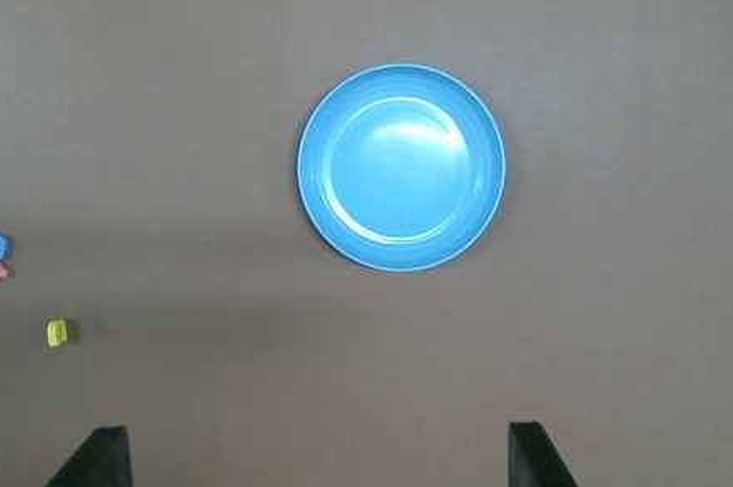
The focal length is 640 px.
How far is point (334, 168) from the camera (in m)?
0.625
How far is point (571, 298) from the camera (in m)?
0.643
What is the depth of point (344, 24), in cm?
62.1
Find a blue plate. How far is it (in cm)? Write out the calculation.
Pixel: (402, 168)
Edge pixels: (299, 168), (504, 168)
Span in pixels = 504 − 299 = 205 px
Actual span ≈ 19.6 cm
Depth = focal length × actual span / span in pixels = 640 × 19.6 / 205 = 61.2 cm
